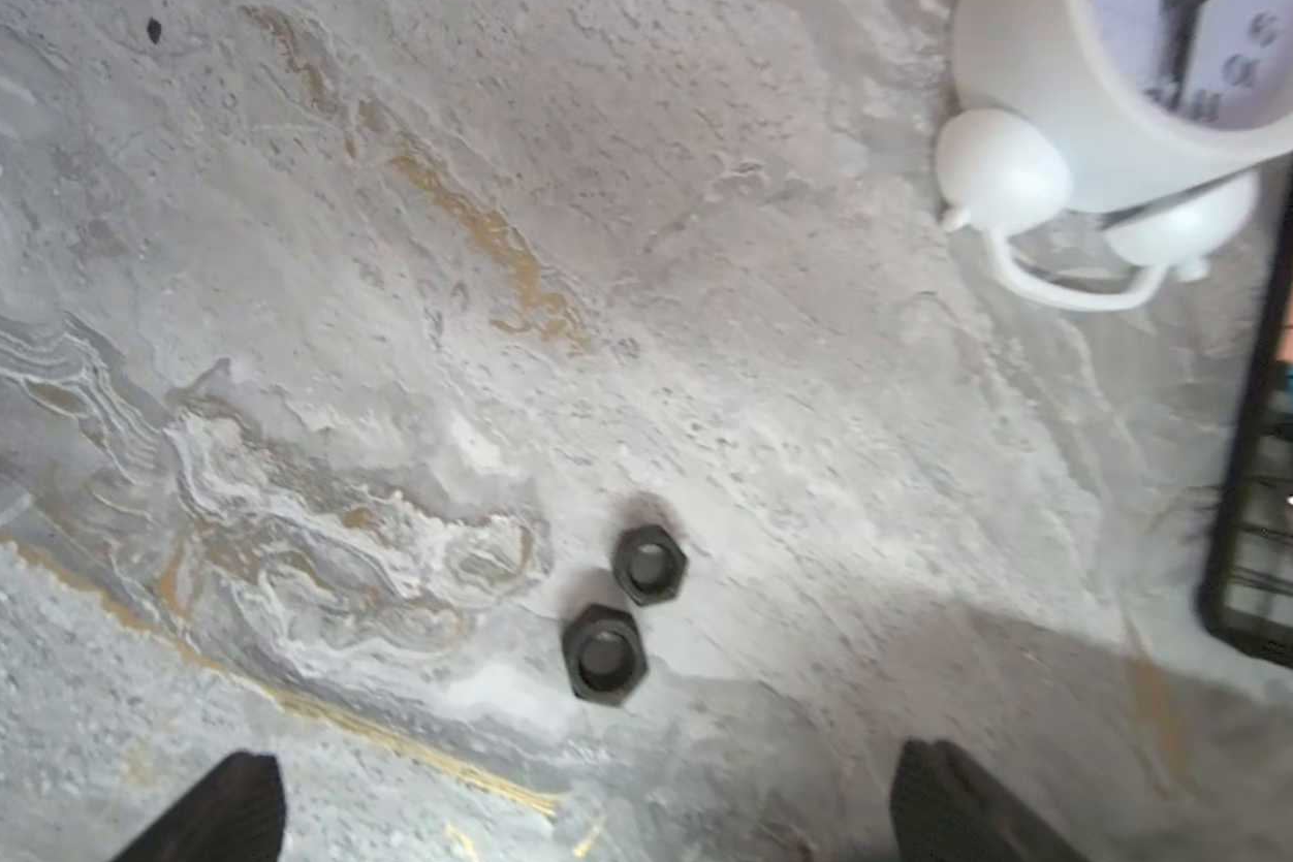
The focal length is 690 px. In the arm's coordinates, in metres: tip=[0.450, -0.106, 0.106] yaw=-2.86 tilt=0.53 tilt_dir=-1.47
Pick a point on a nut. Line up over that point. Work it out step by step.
Nut: at (603, 639)
Spot straight below the gripper: (553, 596)
Gap right in the picture ≈ 0.013 m
Gap up in the picture ≈ -0.010 m
Picture right, in the arm's axes = (cos(yaw), sin(yaw)) = (cos(-2.86), sin(-2.86)) = (-0.961, -0.278)
Picture up, in the arm's axes = (-sin(yaw), cos(yaw)) = (0.278, -0.961)
Move = gap right × picture right + gap up × picture up = 0.013 × (-0.961, -0.278) + (-0.010) × (0.278, -0.961) = (-0.015, 0.006) m
Goal = tip + move = (0.450, -0.106) + (-0.015, 0.006) = (0.435, -0.100) m
Length of the move = √((-0.015)² + 0.006²) = 0.016 m
Already lined up (within 0.02 m)? 0.016 < 0.02, so yes
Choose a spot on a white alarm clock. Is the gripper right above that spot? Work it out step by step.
White alarm clock: at (1168, 20)
Spot straight below the gripper: (553, 596)
Gap right in the picture ≈ 0.154 m
Gap up in the picture ≈ 0.139 m
Picture right, in the arm's axes = (cos(yaw), sin(yaw)) = (cos(-2.86), sin(-2.86)) = (-0.961, -0.278)
Picture up, in the arm's axes = (-sin(yaw), cos(yaw)) = (0.278, -0.961)
Move = gap right × picture right + gap up × picture up = 0.154 × (-0.961, -0.278) + 0.139 × (0.278, -0.961) = (-0.109, -0.176) m
Goal = tip + move = (0.450, -0.106) + (-0.109, -0.176) = (0.341, -0.282) m
Length of the move = √((-0.109)² + (-0.176)²) = 0.207 m
Lined up (within 0.02 m)? 0.207 ≥ 0.02, so no
